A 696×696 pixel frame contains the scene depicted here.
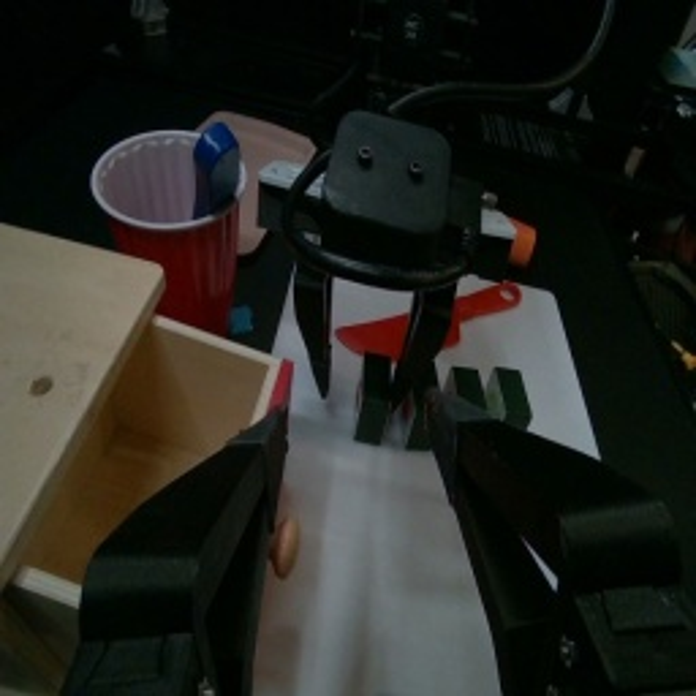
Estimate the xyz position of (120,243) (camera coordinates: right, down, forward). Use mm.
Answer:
(-145, -54, 265)

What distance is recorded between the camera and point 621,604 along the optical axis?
7.0cm

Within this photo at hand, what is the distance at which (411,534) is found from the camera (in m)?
0.275

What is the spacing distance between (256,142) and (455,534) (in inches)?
17.06

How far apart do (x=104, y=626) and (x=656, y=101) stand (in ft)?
2.969

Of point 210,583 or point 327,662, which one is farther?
point 327,662

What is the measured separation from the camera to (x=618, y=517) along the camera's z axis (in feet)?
0.238

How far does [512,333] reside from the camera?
395 mm

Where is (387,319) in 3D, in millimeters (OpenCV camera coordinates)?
(35, -25, 381)

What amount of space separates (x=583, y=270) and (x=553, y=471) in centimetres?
45.3

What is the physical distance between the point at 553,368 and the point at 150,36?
70.6 centimetres

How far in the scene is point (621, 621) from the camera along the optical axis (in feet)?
0.222

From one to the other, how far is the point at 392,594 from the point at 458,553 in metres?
0.050

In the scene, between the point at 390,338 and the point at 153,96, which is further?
the point at 153,96

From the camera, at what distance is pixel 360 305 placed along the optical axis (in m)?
0.389

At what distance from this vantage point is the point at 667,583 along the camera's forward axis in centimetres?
7.1

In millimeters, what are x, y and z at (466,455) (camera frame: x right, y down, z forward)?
(32, 20, 114)

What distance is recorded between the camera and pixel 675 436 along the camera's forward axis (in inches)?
13.84

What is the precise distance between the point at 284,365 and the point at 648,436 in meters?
0.317

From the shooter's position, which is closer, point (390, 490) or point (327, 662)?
point (327, 662)

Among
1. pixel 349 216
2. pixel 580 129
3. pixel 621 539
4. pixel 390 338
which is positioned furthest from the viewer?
pixel 580 129

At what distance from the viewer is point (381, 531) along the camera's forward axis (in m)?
0.274

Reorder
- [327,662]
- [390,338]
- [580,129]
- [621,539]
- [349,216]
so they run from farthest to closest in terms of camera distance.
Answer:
[580,129] → [390,338] → [327,662] → [349,216] → [621,539]
